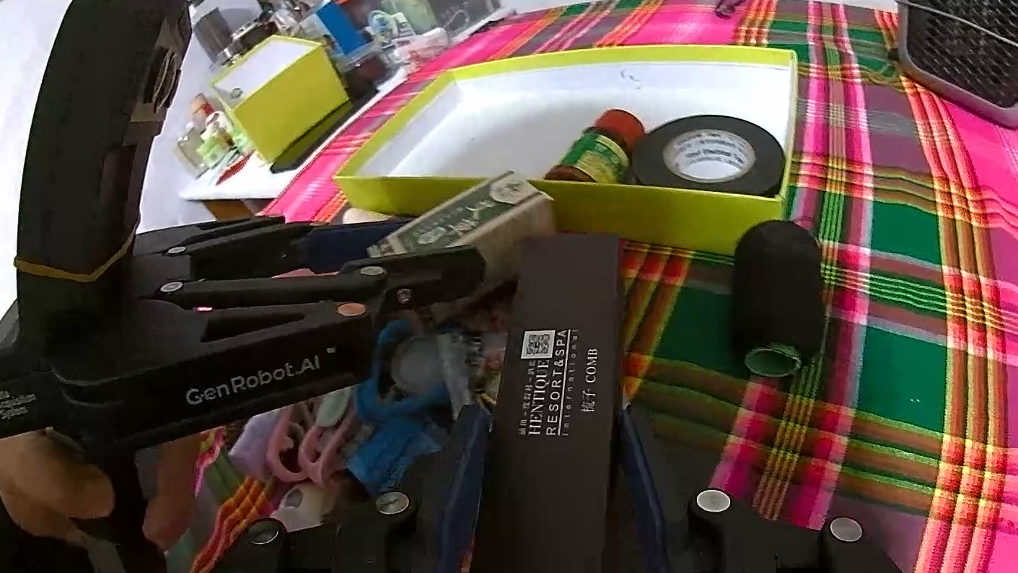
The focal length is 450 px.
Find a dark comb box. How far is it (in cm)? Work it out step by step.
Pixel: (558, 405)
Endpoints: (494, 407), (615, 417)
Size in pixels = √((615 - 494)² + (417 - 407)²) = 121 px
Actual size ≈ 3.2 cm
Depth = focal length × actual size / size in pixels = 450 × 3.2 / 121 = 11.9 cm
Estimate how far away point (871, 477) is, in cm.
10.6
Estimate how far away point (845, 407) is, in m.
0.123
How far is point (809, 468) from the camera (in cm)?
11.7
